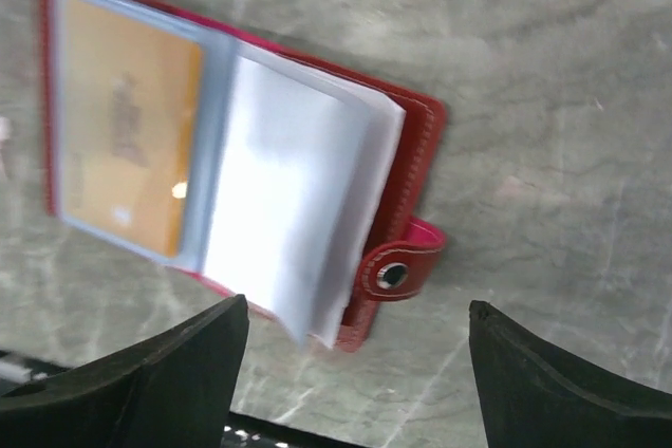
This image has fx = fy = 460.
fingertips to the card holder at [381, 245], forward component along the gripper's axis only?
The fingertips would draw level with the card holder at [381, 245] after a forward move of 1.9 centimetres.

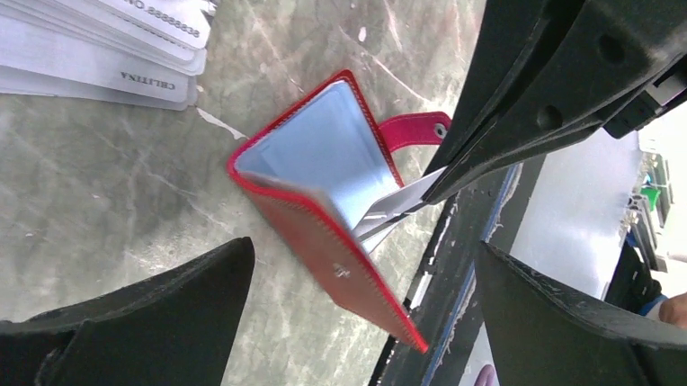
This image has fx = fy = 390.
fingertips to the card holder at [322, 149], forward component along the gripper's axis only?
The fingertips would draw level with the card holder at [322, 149] after a forward move of 7.6 centimetres.

